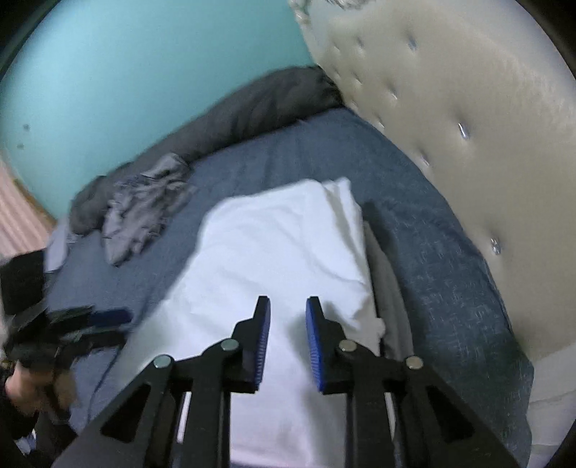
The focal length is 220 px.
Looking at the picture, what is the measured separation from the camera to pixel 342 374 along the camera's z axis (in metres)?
0.06

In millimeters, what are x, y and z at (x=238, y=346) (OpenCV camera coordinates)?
(-18, 36, 71)

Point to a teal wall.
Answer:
(126, 71)

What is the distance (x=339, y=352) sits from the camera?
70 mm

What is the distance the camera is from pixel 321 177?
1.543 feet

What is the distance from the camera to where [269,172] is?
1.912 feet

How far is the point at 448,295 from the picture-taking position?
20.6 cm

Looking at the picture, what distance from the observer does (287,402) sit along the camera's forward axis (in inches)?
4.16

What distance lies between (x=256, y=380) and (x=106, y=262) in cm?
95.0

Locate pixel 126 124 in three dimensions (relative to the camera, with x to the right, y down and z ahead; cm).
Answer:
(-98.3, -73.2, 92.1)

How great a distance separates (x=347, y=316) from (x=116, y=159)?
5.347ft

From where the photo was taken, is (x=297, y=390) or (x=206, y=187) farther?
(x=206, y=187)

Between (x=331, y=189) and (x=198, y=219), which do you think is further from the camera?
(x=198, y=219)

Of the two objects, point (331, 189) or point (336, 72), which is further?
point (336, 72)

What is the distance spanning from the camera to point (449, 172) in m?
0.25

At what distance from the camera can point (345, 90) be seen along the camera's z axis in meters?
0.57

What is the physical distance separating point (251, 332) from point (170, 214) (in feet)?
2.27

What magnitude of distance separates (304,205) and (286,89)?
641 millimetres
